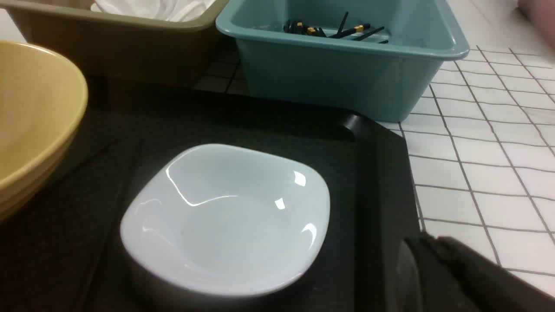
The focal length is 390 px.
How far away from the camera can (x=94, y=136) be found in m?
0.38

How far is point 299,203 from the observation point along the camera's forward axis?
295mm

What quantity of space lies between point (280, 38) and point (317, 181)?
141 millimetres

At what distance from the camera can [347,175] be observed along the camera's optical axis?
1.180 ft

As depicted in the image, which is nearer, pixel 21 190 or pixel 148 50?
pixel 21 190

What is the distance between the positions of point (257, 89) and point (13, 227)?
0.826 ft

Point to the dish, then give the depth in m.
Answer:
[225, 221], 0.295 m

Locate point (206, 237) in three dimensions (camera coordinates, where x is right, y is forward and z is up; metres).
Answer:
(-0.057, 0.283, -0.053)

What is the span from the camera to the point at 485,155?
0.41 m

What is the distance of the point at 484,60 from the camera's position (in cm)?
58.6

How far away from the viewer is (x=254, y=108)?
42.8 centimetres

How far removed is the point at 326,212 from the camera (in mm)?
277

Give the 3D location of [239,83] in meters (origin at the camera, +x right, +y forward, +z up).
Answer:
(-0.058, 0.487, 0.098)

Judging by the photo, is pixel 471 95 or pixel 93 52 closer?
pixel 93 52

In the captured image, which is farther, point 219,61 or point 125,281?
point 219,61

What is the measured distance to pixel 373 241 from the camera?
28.0 cm

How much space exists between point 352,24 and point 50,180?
1.534 feet

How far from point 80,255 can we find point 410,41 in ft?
1.47
